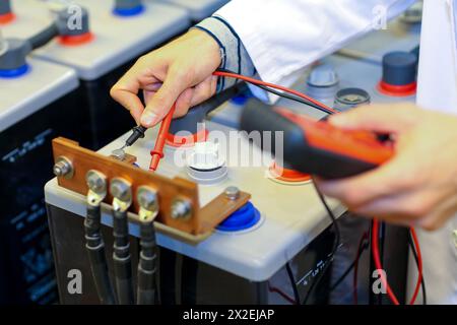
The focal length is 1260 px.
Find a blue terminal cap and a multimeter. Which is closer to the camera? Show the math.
Blue terminal cap: at (241, 218), depth ≈ 158.0 cm
Multimeter: at (316, 141), depth ≈ 135.8 cm
Compare the depths: 135.8 < 158.0
Closer: multimeter
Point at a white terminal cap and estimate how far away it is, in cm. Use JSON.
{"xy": [206, 164], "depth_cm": 167.3}
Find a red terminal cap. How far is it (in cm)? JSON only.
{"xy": [187, 139], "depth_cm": 176.4}
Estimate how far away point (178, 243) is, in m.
1.576
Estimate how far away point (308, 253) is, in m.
1.629
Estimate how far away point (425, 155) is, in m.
1.387
